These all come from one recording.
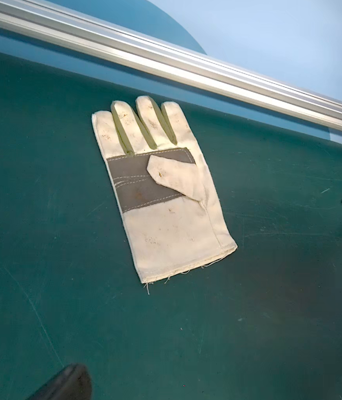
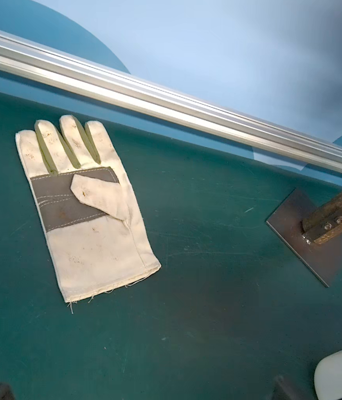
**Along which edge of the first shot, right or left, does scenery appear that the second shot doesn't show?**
Left.

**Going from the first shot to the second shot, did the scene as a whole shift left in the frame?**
Yes.

